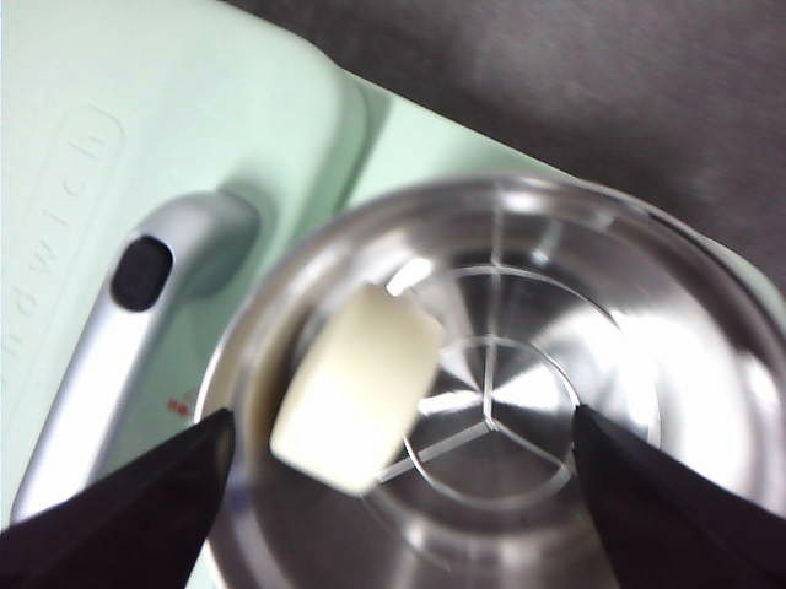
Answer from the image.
- Robot, how far forward along the gripper's axis is the steel pot at column 540, row 368 from your fingertips?
[A] 33 mm
[B] 103 mm
[C] 58 mm
- C
- side-to-side offset of the steel pot at column 540, row 368 from fingertips
[A] 45 mm right
[B] 45 mm left
- A
- Is the target, the smooth pale-cream bun at column 356, row 389, left or right of where the fingers are?
[A] left
[B] right
- A
